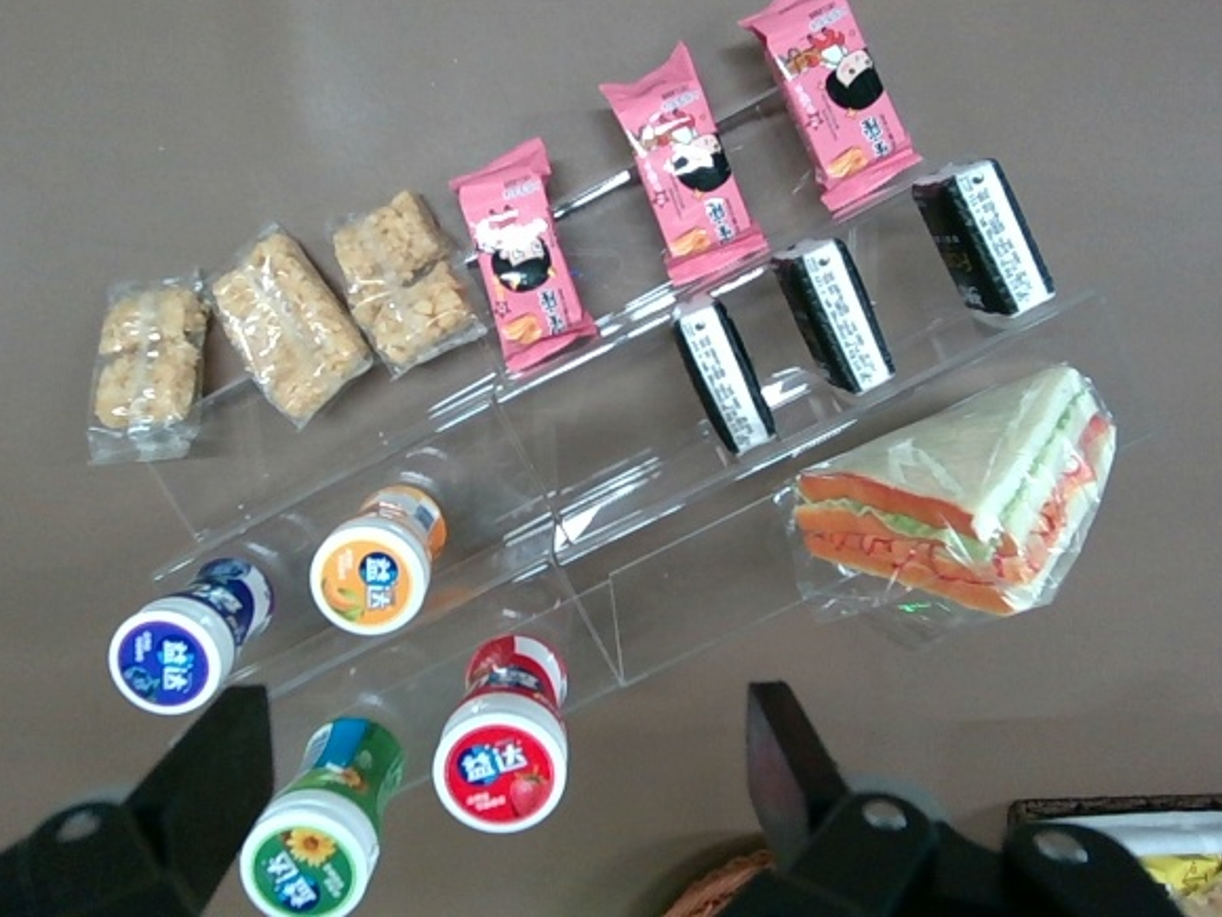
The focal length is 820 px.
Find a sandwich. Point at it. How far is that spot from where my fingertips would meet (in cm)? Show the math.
Where the fingertips would meet: pixel (516, 691), depth ≈ 15.5 cm
Sandwich: pixel (968, 506), depth ≈ 29.2 cm
Ahead = object depth − fingertip depth = 29.2 − 15.5 = 13.7 cm
Right of the fingertips ≈ 15.4 cm
Down from the fingertips ≈ -1.9 cm
Distance = √(ahead² + right² + down²) = √(13.7² + 15.4² + (-1.9)²) = 20.7 cm
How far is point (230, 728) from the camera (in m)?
0.12
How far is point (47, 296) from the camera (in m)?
0.54
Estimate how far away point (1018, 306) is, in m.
0.39
